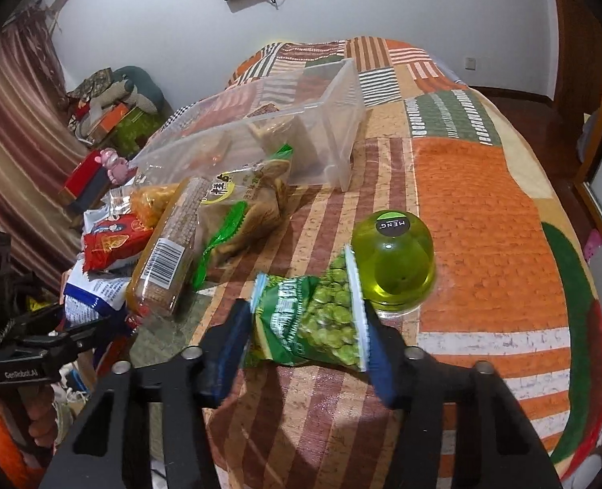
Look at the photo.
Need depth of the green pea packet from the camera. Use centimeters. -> 10.3
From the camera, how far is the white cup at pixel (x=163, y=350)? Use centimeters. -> White cup not visible.
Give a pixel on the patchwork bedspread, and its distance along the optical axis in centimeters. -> (x=489, y=205), 13.9 cm
